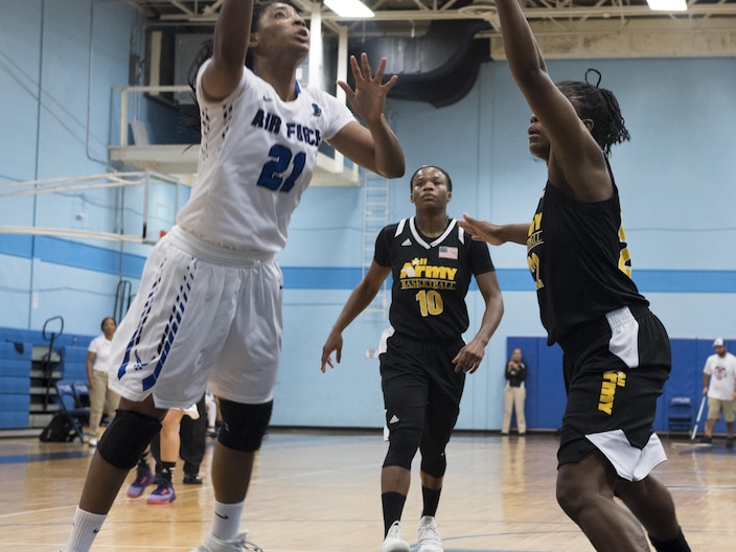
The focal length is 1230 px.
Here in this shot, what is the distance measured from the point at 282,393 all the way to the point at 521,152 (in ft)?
22.5

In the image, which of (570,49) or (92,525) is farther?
(570,49)

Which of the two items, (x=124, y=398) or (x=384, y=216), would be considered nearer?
(x=124, y=398)

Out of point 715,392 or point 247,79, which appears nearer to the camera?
point 247,79

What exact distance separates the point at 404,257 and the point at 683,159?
17.9 meters

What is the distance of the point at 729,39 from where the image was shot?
74.5 feet

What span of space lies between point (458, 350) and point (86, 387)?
14.3m

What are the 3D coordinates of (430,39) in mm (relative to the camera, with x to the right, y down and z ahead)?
(1163, -4432, 22807)

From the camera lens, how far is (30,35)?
63.5 ft

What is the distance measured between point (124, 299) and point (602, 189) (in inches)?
744

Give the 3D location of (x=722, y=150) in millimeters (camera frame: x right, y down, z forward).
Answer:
(6691, -2374, 22747)

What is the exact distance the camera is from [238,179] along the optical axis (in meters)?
4.02

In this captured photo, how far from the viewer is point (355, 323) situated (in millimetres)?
24312

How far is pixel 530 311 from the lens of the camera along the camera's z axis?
23.6 meters

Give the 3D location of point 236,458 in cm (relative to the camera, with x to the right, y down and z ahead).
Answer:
(-46, 64, 438)

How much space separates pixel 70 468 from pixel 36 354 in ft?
24.0

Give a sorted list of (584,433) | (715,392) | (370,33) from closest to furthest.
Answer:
(584,433) < (715,392) < (370,33)

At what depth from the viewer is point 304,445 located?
1838 centimetres

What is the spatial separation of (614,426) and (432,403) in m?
2.37

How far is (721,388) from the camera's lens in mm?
19552

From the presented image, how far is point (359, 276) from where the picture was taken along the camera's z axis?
80.6 ft

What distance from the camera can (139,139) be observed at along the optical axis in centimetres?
2190

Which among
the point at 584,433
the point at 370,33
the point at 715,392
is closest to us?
the point at 584,433
